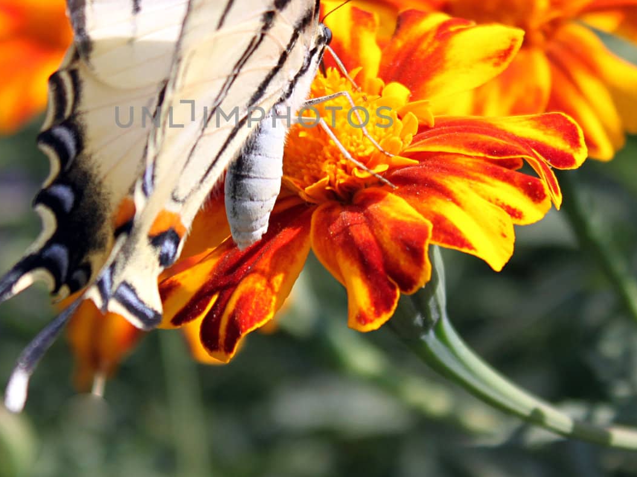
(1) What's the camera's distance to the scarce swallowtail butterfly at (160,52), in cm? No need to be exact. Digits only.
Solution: 14
